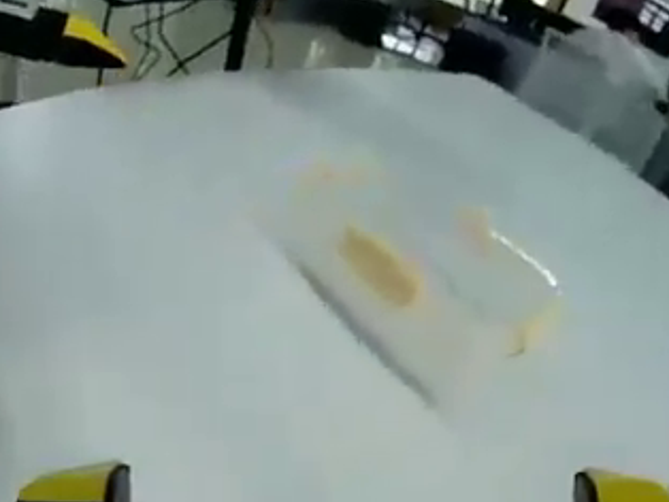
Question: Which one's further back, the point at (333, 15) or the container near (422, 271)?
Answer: The point at (333, 15) is further.

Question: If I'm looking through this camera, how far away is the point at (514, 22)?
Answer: 428.0 centimeters, roughly.

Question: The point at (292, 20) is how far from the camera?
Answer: 482.6 centimeters.

